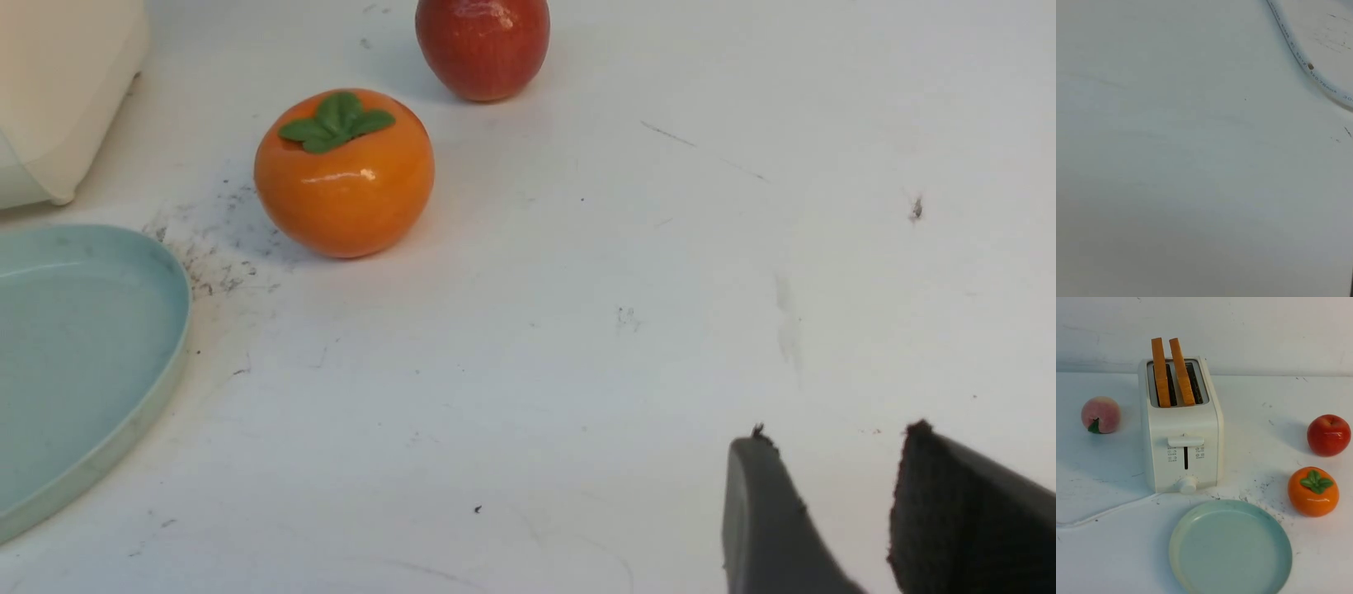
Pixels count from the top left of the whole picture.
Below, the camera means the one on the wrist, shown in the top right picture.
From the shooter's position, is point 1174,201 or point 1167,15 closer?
point 1174,201

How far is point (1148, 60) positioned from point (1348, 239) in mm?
130

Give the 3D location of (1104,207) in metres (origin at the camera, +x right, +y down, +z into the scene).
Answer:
(-0.038, 0.023, 0.213)

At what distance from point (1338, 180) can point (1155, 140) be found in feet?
0.31

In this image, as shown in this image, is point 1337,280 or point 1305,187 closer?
point 1337,280

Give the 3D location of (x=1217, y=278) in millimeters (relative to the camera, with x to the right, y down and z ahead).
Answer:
(5, 50, 211)

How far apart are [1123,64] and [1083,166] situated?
0.07 metres

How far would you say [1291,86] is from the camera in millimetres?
307

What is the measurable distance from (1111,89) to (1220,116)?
0.177 feet

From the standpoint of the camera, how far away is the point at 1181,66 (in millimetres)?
283

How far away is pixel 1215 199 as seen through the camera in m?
0.23

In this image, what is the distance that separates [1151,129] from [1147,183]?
3.0cm

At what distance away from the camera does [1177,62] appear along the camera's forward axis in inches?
11.14

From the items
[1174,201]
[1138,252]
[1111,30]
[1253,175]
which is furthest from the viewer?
[1111,30]

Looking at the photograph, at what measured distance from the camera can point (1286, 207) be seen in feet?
0.81

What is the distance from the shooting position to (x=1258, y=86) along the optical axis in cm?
29.6

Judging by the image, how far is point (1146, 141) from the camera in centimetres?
24.2

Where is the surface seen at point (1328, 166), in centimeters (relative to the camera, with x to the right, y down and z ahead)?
(6.3, 0.9, 27.6)

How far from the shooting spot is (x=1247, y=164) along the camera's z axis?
0.839ft

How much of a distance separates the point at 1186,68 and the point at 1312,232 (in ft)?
0.34

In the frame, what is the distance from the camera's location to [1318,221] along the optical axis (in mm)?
249

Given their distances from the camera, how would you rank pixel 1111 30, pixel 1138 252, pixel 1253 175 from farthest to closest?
1. pixel 1111 30
2. pixel 1253 175
3. pixel 1138 252

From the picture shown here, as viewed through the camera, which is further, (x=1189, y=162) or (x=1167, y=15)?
(x=1167, y=15)
